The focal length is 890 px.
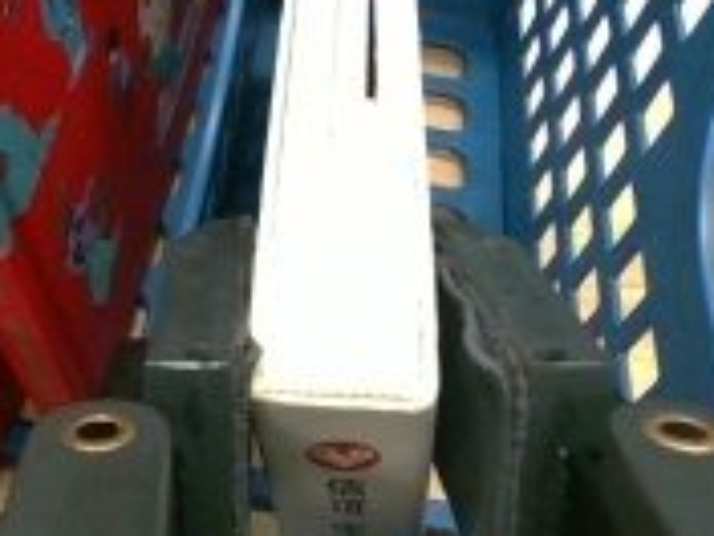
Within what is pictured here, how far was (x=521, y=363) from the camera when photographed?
7.5 centimetres

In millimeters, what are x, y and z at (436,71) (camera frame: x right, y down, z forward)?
(25, -65, 293)

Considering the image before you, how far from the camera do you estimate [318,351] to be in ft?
0.258

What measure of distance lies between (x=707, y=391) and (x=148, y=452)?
100mm

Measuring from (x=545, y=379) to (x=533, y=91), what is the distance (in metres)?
0.195

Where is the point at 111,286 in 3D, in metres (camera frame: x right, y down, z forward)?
(-0.055, 0.004, 0.191)

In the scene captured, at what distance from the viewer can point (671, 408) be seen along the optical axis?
75 mm

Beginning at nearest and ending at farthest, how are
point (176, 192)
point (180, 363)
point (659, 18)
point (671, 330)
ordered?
point (180, 363) → point (671, 330) → point (659, 18) → point (176, 192)

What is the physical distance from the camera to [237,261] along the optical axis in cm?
9.2

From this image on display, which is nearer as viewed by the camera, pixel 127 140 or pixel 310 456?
pixel 310 456

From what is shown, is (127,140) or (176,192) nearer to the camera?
(127,140)

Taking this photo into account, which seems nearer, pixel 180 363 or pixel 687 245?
pixel 180 363

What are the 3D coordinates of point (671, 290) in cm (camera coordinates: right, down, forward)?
(5.3, 0.4, 15.6)

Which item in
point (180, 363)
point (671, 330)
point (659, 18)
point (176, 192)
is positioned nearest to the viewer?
point (180, 363)

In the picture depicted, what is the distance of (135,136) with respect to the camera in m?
0.199

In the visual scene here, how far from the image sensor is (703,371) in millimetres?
142

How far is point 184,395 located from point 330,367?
13 millimetres

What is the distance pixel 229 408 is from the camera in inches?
2.92

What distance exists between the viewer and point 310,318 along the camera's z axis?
8.1 centimetres

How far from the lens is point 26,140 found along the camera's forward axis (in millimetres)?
138

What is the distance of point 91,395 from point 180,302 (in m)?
0.110

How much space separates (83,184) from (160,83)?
0.058m

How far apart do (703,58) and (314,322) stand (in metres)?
0.111
